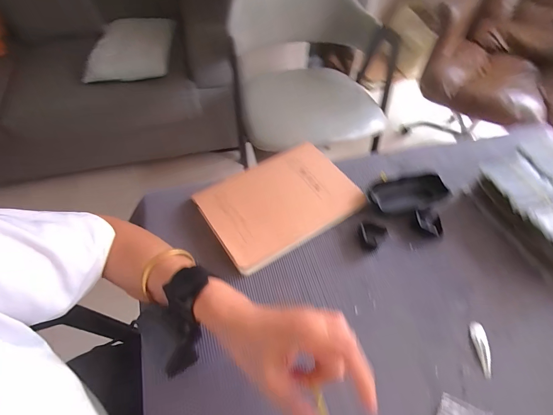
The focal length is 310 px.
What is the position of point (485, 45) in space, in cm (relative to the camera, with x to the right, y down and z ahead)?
(84.5, -65.6, 126.3)

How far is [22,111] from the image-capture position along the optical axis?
3.986 ft

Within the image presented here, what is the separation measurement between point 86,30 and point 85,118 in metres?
0.338

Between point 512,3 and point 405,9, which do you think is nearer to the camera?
point 512,3

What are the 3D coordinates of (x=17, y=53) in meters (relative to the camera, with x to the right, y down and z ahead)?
(-0.997, -0.594, 1.204)

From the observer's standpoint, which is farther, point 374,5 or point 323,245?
point 374,5

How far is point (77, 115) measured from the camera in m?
1.217

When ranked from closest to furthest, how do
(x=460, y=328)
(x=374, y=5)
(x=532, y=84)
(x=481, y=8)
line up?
1. (x=460, y=328)
2. (x=532, y=84)
3. (x=481, y=8)
4. (x=374, y=5)

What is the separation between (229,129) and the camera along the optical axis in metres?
1.314

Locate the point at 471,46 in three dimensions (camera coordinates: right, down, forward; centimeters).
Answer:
(80.4, -66.4, 128.8)

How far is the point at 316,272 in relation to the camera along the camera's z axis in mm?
375

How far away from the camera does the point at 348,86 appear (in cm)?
115.6

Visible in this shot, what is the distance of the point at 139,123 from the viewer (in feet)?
3.963

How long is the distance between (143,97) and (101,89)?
163mm

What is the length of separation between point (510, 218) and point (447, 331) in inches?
7.30

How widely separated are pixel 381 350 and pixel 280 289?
0.406ft

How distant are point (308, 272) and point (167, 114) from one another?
1.045m

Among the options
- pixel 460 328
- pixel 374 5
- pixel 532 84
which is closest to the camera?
pixel 460 328

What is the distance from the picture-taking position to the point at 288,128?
1198 millimetres

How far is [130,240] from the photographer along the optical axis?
330 millimetres

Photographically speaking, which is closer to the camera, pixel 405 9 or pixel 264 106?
pixel 264 106

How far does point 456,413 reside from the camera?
0.293 metres

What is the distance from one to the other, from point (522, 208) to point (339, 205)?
22.1 centimetres
